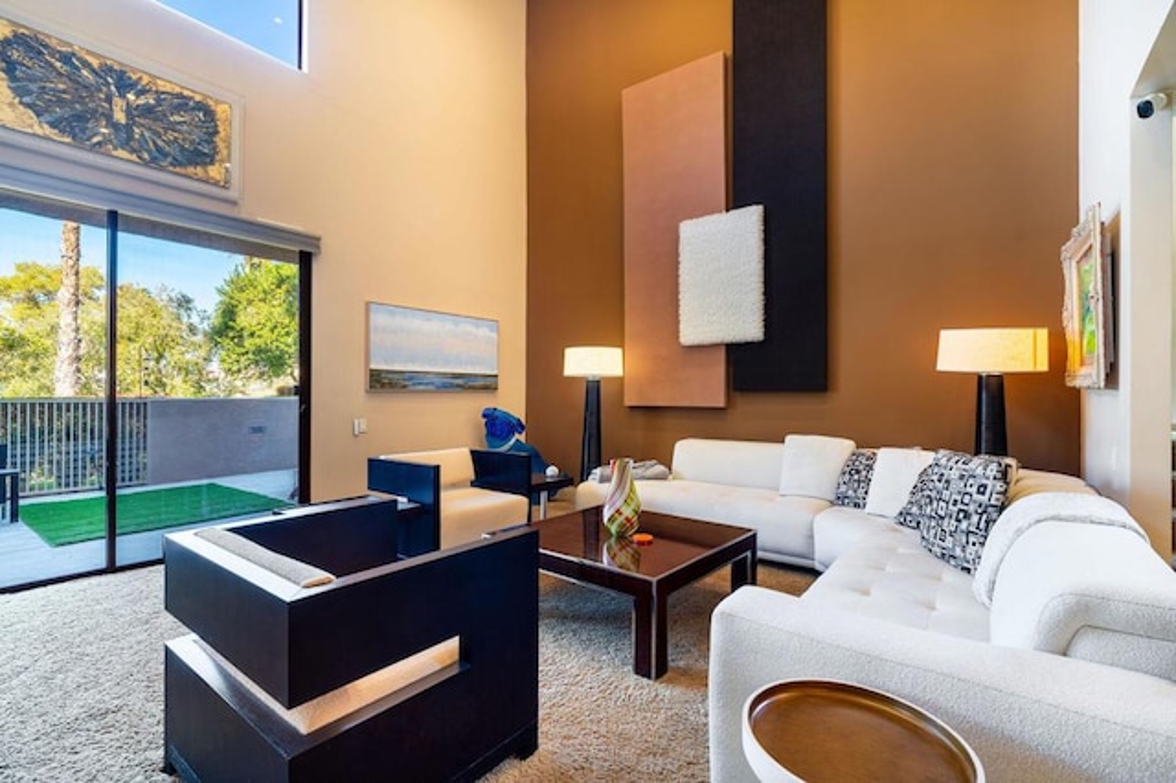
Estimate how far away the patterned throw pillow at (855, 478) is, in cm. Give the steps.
Edges: (862, 448), (848, 507)
Actual size ≈ 38.5 cm
Size in the image = √((862 - 848)² + (507 - 448)²) = 61 px
Focal length ≈ 560 px
Distance from the camera = focal length × actual size / size in the image = 560 × 38.5 / 61 = 353.4 cm
